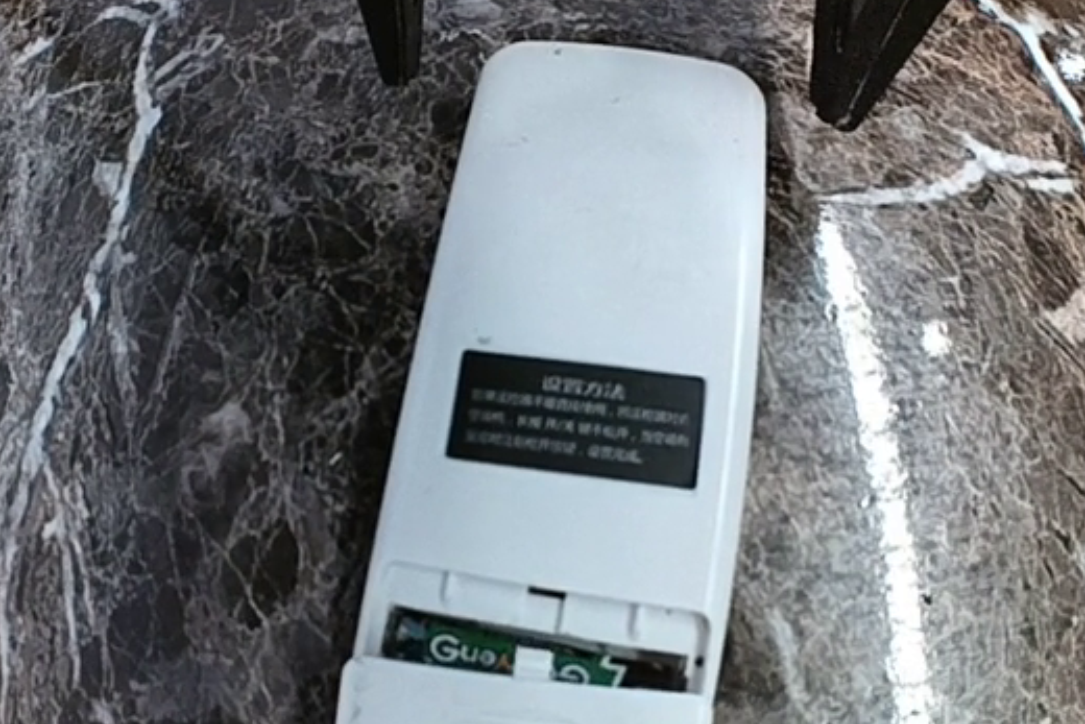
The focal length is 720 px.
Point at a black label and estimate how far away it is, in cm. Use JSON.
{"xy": [526, 414], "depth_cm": 10.5}
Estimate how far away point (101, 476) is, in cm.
13.0
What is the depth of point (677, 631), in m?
0.096
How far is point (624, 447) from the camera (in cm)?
10.2
